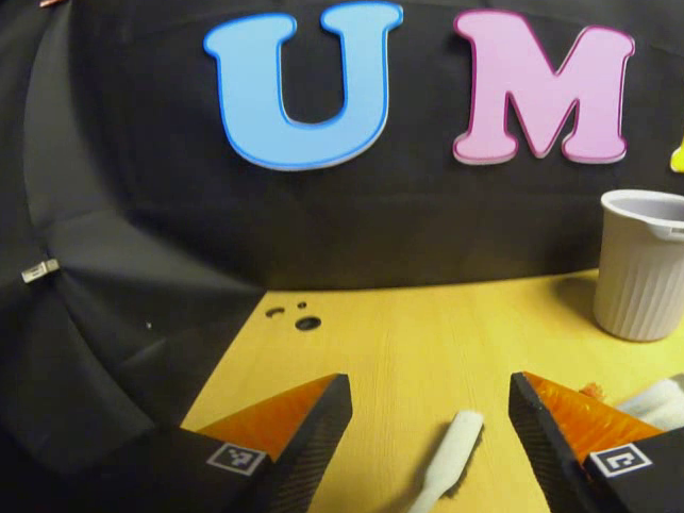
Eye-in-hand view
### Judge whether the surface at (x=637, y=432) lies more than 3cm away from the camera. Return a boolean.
True

